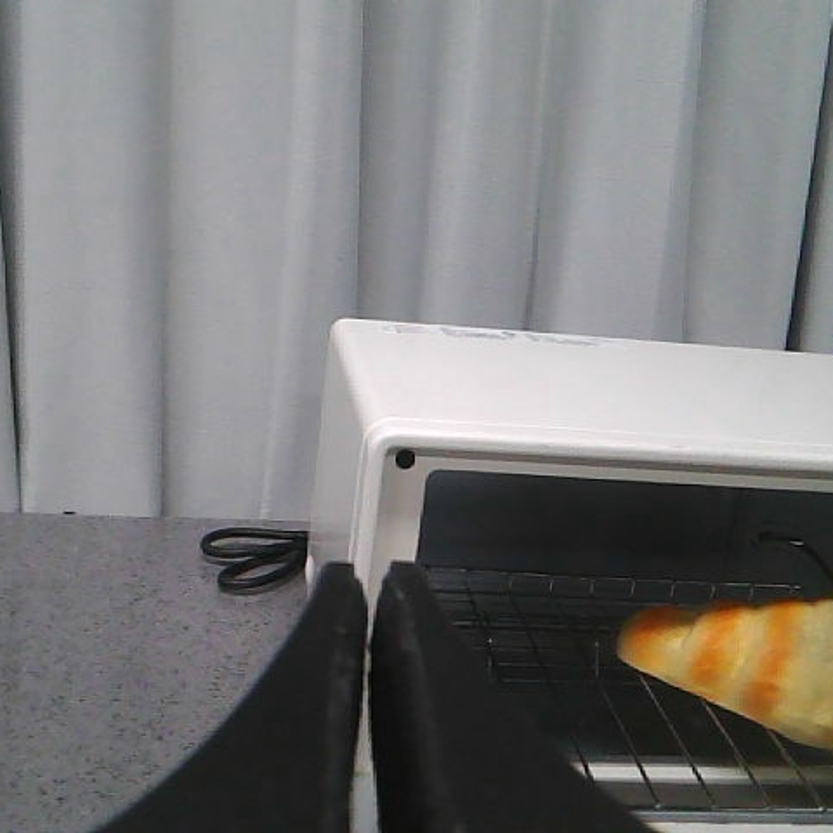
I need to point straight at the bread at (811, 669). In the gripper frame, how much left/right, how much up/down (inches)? Right by 7.2 inches, then down by 6.4 inches.
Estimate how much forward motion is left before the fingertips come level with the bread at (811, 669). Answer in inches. 7.5 inches.
